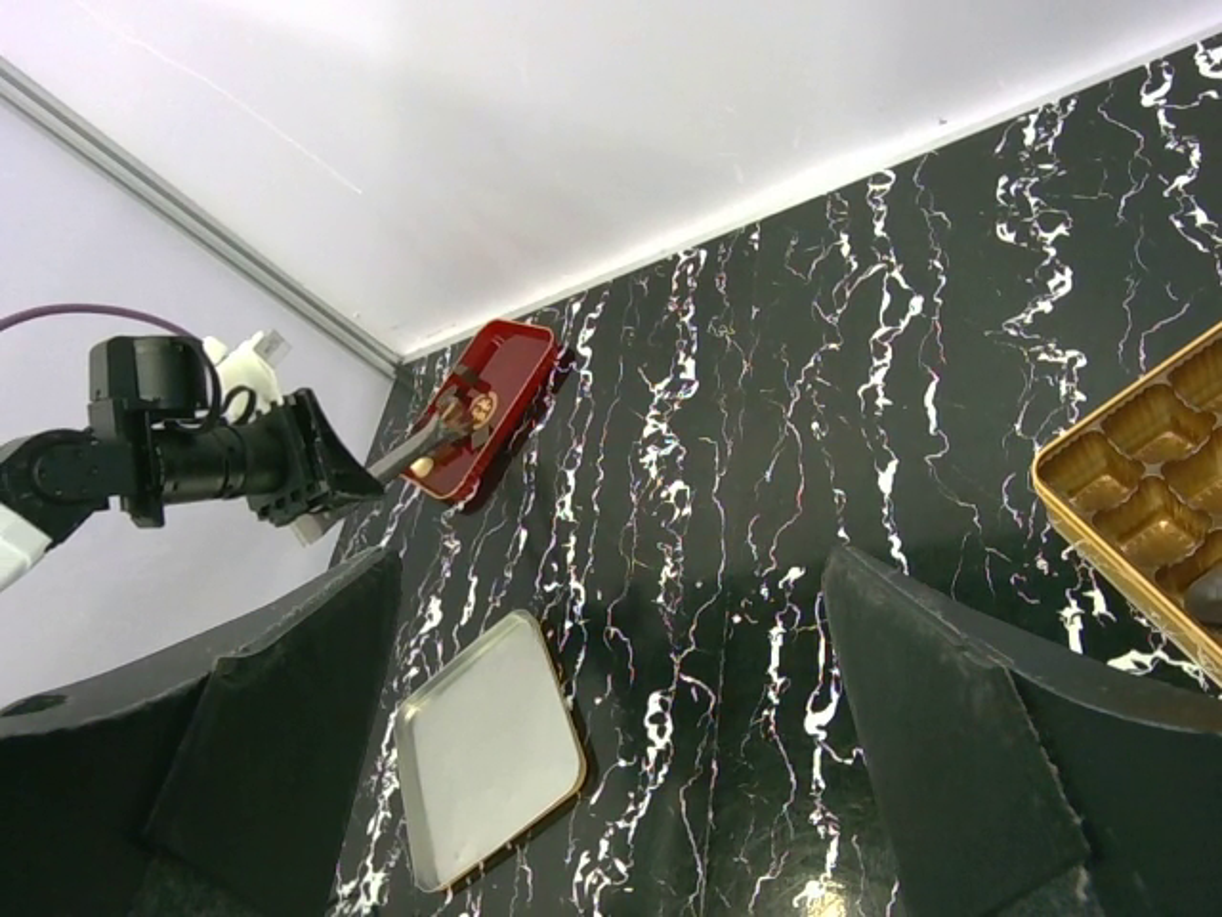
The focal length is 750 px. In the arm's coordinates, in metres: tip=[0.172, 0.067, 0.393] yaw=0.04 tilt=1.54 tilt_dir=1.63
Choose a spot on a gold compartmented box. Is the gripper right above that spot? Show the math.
Gold compartmented box: at (1127, 482)
Where the gripper would land: (1028, 859)
Offset right in the picture ≈ 0.119 m
Offset up in the picture ≈ 0.181 m
Picture right, in the arm's axes = (cos(yaw), sin(yaw)) = (cos(0.04), sin(0.04)) = (0.999, 0.040)
Picture up, in the arm's axes = (-sin(yaw), cos(yaw)) = (-0.040, 0.999)
Move = offset right * picture right + offset up * picture up = 0.119 * (0.999, 0.040) + 0.181 * (-0.040, 0.999) = (0.112, 0.186) m
Target = tip + move = (0.172, 0.067) + (0.112, 0.186) = (0.284, 0.253) m
Distance to move = sqrt(0.112^2 + 0.186^2) = 0.217 m
Lined up (within 0.02 m)? 0.217 >= 0.02, so no
